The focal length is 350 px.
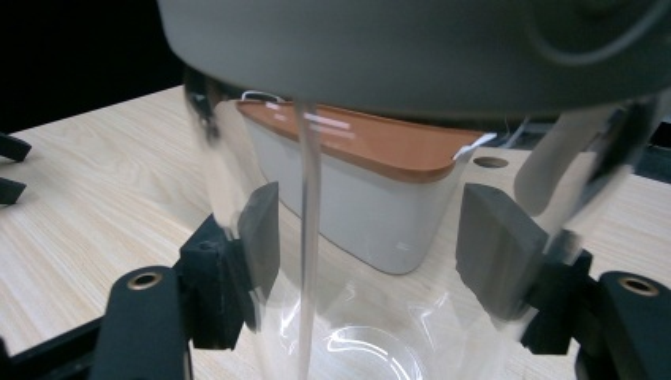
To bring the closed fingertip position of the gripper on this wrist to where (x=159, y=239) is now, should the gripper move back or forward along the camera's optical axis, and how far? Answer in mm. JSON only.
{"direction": "forward", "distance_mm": 186}

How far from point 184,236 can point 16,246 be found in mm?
138

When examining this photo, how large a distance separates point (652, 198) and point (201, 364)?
1.514ft

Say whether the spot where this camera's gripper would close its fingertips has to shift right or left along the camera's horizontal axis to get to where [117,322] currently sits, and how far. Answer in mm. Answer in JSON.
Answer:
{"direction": "left", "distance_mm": 44}

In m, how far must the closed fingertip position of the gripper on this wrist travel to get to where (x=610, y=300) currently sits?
0.067

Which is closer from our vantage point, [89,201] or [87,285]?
[87,285]

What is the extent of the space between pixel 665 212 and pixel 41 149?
71.0cm

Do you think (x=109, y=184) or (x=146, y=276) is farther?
(x=109, y=184)

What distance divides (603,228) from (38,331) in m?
0.465

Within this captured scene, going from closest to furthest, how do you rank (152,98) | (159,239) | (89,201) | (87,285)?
(87,285) → (159,239) → (89,201) → (152,98)

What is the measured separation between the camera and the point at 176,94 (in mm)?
590

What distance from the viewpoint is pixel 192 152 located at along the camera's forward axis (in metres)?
0.425

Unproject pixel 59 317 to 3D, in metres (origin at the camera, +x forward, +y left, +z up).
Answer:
(0.233, 0.188, -0.087)

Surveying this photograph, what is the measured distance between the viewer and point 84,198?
0.345 meters

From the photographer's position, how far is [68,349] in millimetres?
61

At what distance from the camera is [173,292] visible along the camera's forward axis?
0.203 feet

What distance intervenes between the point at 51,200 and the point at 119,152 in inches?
3.88

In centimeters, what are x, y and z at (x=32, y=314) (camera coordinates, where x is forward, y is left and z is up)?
(23.5, 20.8, -8.6)

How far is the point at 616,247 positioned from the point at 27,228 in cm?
52.7

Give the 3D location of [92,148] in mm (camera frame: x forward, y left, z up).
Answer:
(431, 306, 52)

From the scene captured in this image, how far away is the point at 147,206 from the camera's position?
1.100ft

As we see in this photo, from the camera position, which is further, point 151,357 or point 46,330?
point 46,330

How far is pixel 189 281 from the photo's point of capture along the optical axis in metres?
0.072

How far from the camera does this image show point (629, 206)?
1.160 ft

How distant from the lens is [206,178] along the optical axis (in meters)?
0.381

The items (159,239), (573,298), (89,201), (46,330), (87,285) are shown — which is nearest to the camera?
(573,298)

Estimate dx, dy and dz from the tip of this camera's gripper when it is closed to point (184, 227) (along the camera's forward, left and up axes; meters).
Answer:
(0.199, 0.146, -0.028)
